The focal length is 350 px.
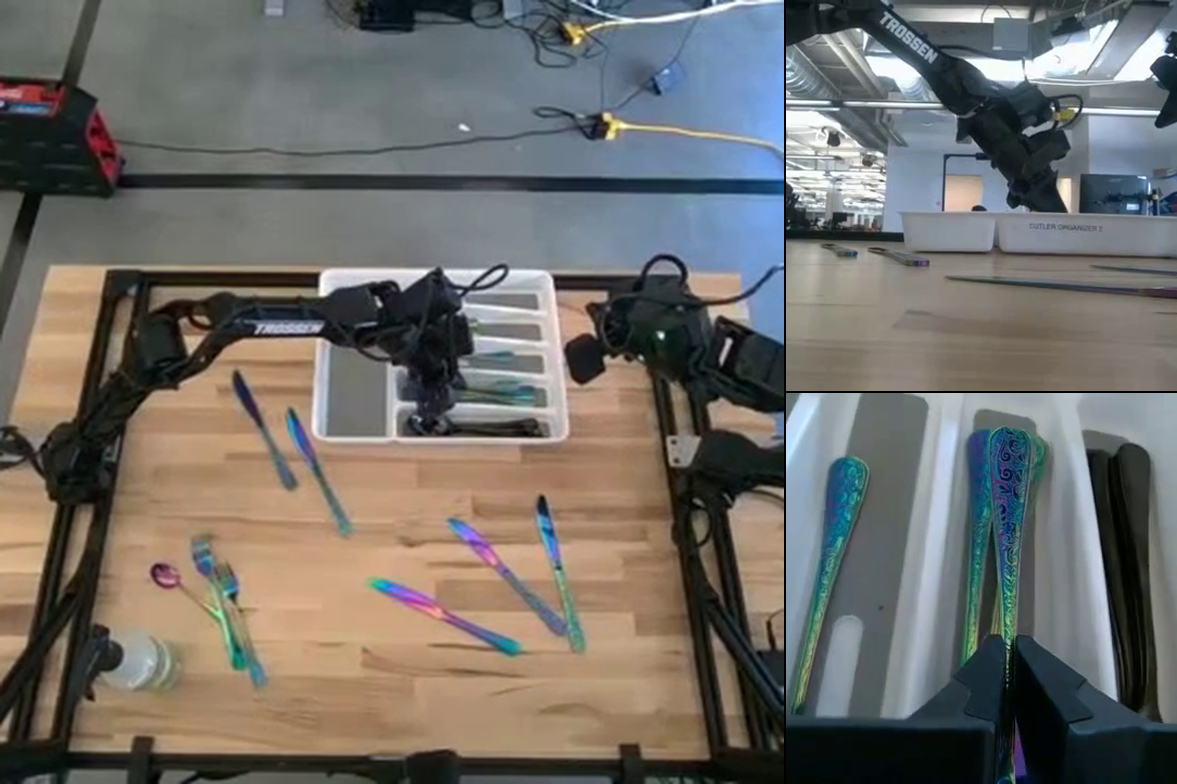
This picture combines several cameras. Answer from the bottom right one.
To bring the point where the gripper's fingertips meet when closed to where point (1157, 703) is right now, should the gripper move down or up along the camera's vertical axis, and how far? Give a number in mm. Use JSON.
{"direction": "down", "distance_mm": 28}

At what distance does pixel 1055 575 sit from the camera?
5.96 inches

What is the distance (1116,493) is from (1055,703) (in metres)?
0.142

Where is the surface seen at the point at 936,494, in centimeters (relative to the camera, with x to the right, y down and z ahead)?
(-1.7, -3.5, 13.2)

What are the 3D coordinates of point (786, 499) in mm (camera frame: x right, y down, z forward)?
(-69, -31, 123)

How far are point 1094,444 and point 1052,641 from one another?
0.112 m

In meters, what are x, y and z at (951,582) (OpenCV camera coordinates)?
(-0.012, -0.002, 0.140)

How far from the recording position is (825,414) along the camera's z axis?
149 millimetres

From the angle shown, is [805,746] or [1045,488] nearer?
[805,746]

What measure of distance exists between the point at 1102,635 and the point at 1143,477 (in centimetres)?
10.2

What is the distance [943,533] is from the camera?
0.127 meters

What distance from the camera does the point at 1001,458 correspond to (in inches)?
5.81

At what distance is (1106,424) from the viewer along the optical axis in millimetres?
194

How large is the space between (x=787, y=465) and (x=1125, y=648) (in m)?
0.148

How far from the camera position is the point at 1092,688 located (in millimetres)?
70

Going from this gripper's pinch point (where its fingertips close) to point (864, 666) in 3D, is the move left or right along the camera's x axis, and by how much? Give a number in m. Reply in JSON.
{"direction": "left", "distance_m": 0.052}

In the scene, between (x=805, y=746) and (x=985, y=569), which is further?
(x=985, y=569)

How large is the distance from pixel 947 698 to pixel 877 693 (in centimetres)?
7.3

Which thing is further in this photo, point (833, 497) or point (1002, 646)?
point (833, 497)

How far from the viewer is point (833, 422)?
0.514 ft

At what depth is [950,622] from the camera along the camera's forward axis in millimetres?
134

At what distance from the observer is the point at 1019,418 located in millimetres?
182

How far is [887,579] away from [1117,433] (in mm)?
147

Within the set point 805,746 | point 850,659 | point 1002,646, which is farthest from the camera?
point 850,659

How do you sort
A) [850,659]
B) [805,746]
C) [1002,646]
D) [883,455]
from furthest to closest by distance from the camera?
[883,455] > [850,659] > [1002,646] > [805,746]

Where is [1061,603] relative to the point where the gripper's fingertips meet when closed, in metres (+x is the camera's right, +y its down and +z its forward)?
(0.024, -0.014, 0.035)

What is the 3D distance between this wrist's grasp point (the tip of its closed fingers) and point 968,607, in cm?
3.3
